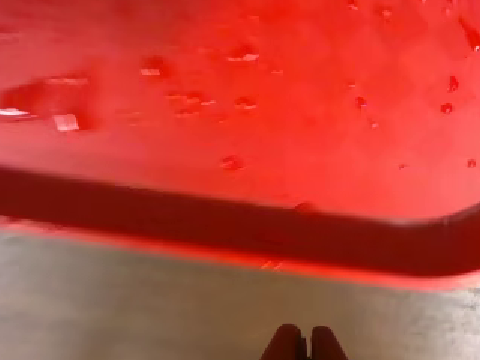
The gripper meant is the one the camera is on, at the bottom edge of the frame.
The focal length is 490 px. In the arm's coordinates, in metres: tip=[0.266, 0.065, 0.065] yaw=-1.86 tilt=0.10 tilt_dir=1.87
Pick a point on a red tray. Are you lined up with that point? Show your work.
Red tray: at (312, 87)
Where the gripper would land: (323, 167)
Offset right in the image: about -0.004 m
Offset up in the image: about 0.028 m
Image right, in the arm's axes = (cos(yaw), sin(yaw)) = (cos(-1.86), sin(-1.86)) = (-0.285, -0.958)
Image up, in the arm's axes = (-sin(yaw), cos(yaw)) = (0.958, -0.285)
Move = offset right * image right + offset up * image up = -0.004 * (-0.285, -0.958) + 0.028 * (0.958, -0.285) = (0.028, -0.004) m
New position = tip + move = (0.266, 0.065) + (0.028, -0.004) = (0.294, 0.061) m
Distance to move = sqrt(0.028^2 + (-0.004)^2) = 0.028 m
Lined up (within 0.02 m)? 0.028 >= 0.02, so no
